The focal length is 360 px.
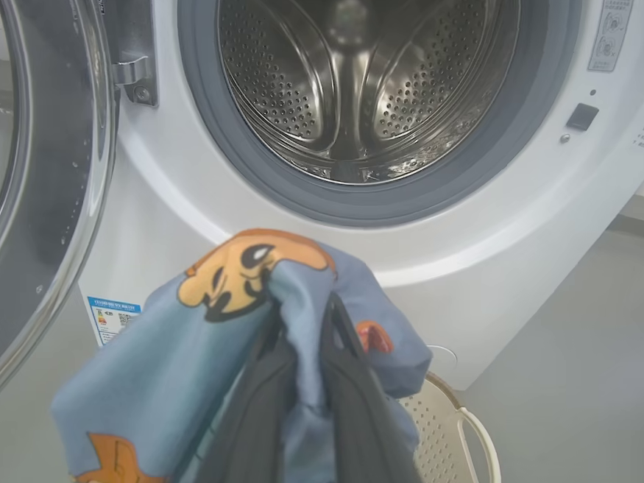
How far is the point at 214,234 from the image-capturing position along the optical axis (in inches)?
15.40

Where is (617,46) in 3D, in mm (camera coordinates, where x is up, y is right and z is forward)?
(162, 243, 294)

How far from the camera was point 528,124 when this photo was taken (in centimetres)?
33.6

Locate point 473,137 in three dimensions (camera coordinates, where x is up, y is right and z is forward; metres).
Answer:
(0.109, 0.158, 0.383)

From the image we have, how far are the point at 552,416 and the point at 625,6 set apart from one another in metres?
0.606

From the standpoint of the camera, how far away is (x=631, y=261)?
44.67 inches

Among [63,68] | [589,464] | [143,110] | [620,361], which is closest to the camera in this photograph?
[63,68]

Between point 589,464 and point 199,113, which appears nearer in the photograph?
point 199,113

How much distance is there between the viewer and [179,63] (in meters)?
0.294

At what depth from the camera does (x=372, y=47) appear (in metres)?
0.578

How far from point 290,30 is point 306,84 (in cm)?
8.5

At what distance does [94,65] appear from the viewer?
0.222m

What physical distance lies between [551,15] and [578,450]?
62.9cm

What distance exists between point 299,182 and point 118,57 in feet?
0.636

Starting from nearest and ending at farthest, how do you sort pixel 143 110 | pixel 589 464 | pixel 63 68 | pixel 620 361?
pixel 63 68
pixel 143 110
pixel 589 464
pixel 620 361

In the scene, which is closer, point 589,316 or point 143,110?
point 143,110

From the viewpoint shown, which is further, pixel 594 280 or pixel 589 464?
pixel 594 280

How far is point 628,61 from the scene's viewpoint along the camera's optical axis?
0.987 feet

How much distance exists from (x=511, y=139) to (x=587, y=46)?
0.092m

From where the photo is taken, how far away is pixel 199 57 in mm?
292

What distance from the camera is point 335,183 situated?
41.6 centimetres

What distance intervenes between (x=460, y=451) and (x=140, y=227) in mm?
431

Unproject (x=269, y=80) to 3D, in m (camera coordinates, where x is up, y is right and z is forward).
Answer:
(0.263, -0.089, 0.593)
